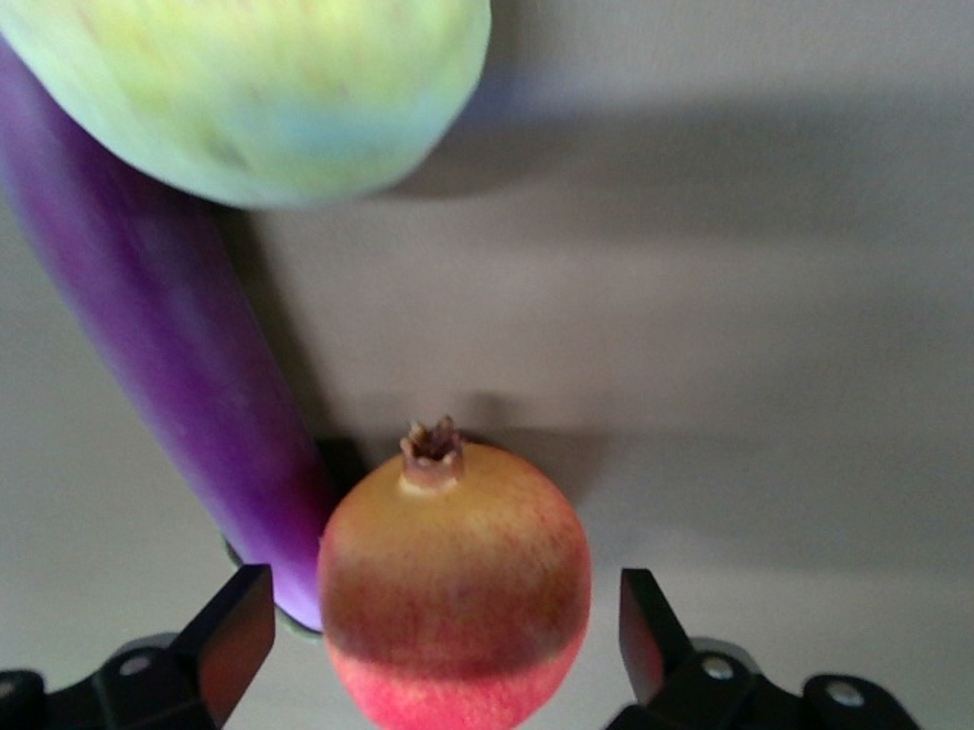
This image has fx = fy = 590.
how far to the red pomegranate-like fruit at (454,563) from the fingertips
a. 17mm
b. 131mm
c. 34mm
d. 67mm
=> c. 34mm
